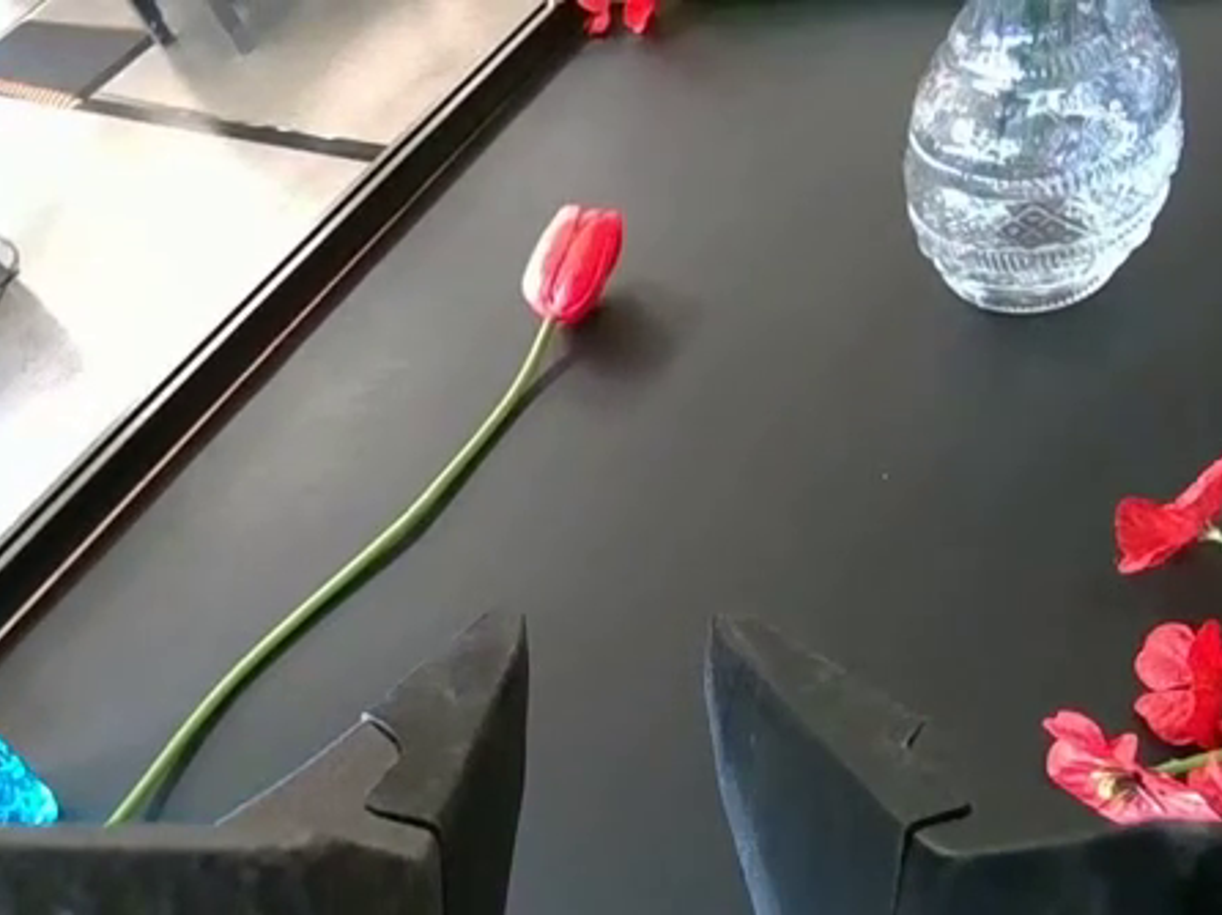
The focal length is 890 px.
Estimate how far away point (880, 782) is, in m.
0.065
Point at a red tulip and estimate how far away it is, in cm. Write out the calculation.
Location: (574, 261)
Endpoints: (549, 317), (596, 208)
Size in the image = sqrt((596 - 549)**2 + (317 - 208)**2) = 119 px
Real size ~ 4.5 cm
Distance from the camera = focal length * real size / size in the image = 890 * 4.5 / 119 = 33.7 cm
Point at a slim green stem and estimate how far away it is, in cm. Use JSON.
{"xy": [1217, 535], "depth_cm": 20.8}
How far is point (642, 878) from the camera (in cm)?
22.5
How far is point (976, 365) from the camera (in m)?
0.281
